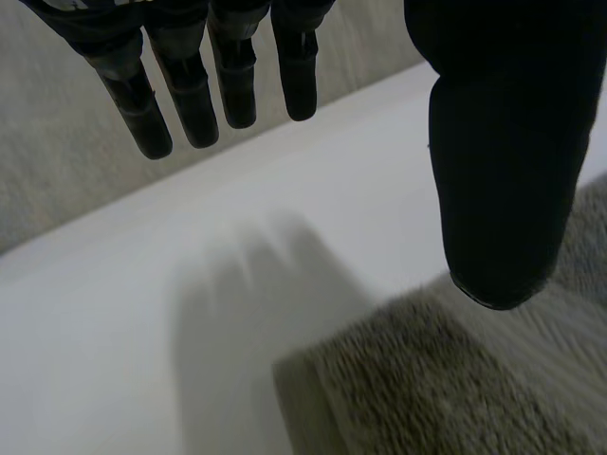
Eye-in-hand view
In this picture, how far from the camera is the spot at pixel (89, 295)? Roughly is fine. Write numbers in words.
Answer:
Twenty-six centimetres.
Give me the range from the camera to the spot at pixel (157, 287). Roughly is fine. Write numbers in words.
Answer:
Twenty-three centimetres.
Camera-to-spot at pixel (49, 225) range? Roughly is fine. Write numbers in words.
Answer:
Fifty centimetres.
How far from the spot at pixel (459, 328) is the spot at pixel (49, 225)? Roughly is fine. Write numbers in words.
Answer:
Fifty-five centimetres.
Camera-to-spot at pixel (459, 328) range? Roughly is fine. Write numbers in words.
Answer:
Twelve centimetres.
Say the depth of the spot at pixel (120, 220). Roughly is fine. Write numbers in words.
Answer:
Forty-one centimetres.
